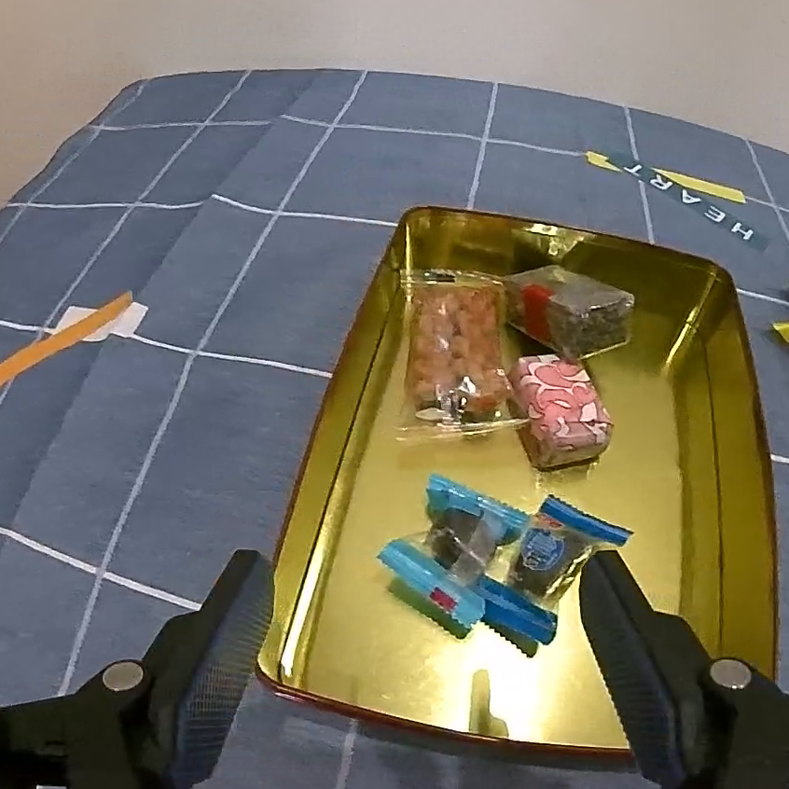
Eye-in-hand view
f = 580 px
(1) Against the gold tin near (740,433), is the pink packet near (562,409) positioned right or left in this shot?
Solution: Left
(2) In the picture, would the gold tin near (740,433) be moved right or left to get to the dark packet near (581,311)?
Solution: Left
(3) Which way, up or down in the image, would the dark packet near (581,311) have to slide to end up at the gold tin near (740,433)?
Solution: Down
